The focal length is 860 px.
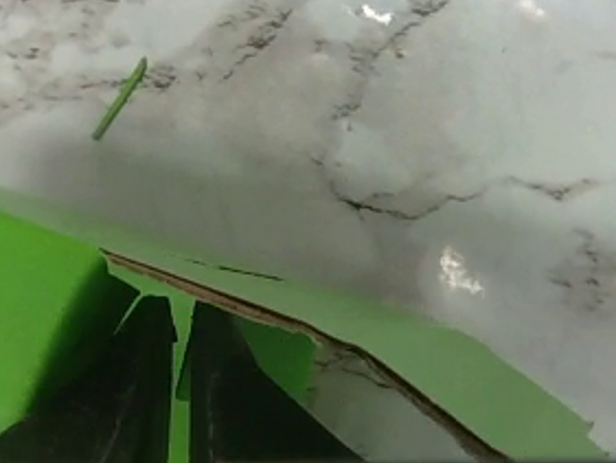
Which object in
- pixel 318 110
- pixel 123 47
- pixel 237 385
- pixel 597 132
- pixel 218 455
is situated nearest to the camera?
pixel 218 455

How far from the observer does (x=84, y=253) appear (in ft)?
0.34

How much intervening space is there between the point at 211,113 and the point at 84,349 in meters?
0.12

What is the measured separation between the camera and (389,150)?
19.3cm

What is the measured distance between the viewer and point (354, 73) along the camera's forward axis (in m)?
0.19

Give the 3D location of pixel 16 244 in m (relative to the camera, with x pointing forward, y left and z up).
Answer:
(0.105, 0.037, -0.002)

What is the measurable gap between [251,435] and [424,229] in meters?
0.11

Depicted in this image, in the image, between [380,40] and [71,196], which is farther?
[71,196]

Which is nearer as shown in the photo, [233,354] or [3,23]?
[233,354]

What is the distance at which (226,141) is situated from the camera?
21.1 cm

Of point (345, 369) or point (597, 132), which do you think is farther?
point (345, 369)

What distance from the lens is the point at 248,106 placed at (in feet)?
0.68

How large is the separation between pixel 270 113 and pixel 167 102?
3.0 cm

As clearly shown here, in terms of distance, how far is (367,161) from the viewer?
0.20m

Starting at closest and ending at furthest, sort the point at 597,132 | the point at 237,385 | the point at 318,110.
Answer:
the point at 237,385, the point at 597,132, the point at 318,110

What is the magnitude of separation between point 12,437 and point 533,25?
131 millimetres

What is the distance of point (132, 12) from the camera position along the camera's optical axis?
0.22 m

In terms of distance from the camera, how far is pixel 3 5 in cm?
23.6

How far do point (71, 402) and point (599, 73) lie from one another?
122 millimetres

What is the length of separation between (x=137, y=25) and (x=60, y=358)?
0.14m

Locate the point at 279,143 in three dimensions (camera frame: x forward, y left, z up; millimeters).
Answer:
(205, 7, 21)

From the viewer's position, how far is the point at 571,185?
0.580 ft

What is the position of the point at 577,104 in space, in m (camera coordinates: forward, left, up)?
(0.173, -0.052, 0.025)
